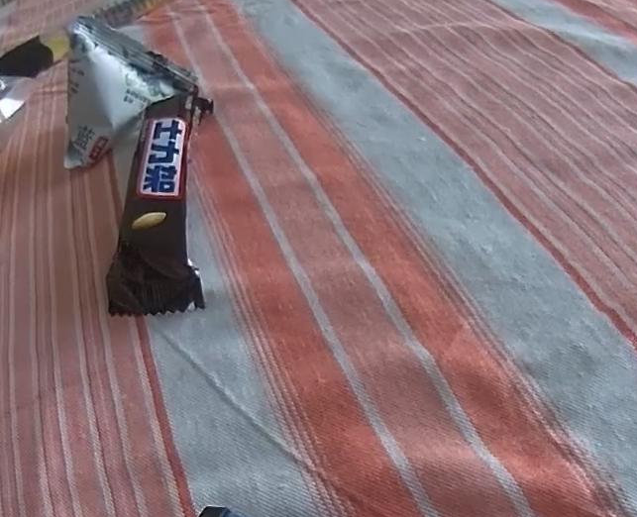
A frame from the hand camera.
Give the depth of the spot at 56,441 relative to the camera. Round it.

approximately 6 inches

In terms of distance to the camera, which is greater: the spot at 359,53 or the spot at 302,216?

the spot at 359,53

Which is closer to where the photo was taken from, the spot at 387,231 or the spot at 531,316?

the spot at 531,316

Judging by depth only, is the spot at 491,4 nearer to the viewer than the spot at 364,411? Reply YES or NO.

NO

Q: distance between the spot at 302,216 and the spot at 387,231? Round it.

approximately 1 inch

